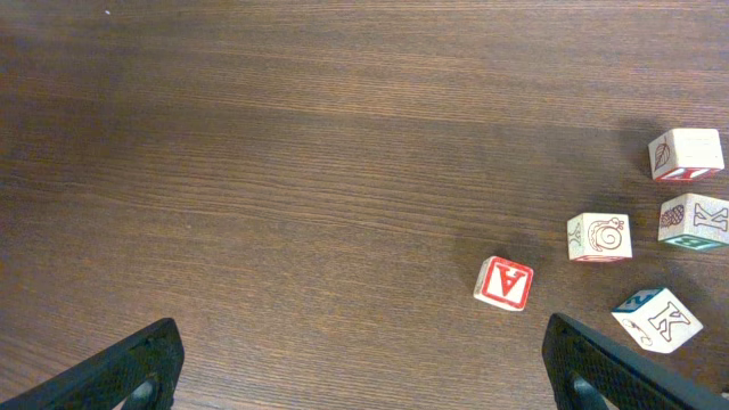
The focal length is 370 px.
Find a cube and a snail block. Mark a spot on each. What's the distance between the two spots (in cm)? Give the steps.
Cube: at (654, 317), depth ≈ 24.1 cm
Snail block: at (598, 231), depth ≈ 26.0 cm
Gap across the image ≈ 6.1 cm
Depth gap = 26.0 - 24.1 = 1.9 cm
Straight-line distance = √(gap across the image² + depth gap²) = √(6.1² + 1.9²) = 6.4 cm
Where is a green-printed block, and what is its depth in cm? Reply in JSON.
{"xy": [687, 240], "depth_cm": 26.4}
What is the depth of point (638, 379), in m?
0.066
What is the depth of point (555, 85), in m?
0.329
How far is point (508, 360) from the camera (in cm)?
27.1
